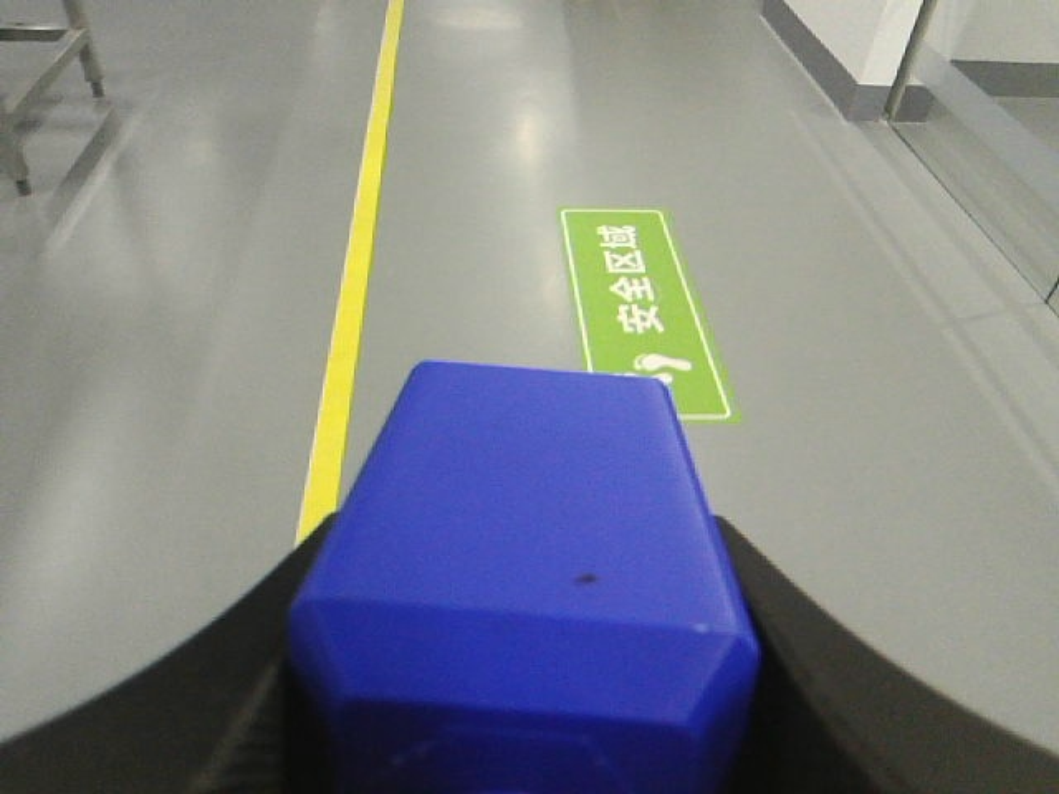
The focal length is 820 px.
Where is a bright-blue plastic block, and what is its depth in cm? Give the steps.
Pixel: (520, 616)
Opposite edges: (308, 578), (733, 578)
Span in pixels = 733 - 308 = 425 px
Real span ~ 4.8 cm
Distance = focal length * real span / span in pixels = 820 * 4.8 / 425 = 9.3 cm
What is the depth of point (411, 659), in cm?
8.3
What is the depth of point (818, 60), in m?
2.837
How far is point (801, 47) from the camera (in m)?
2.968
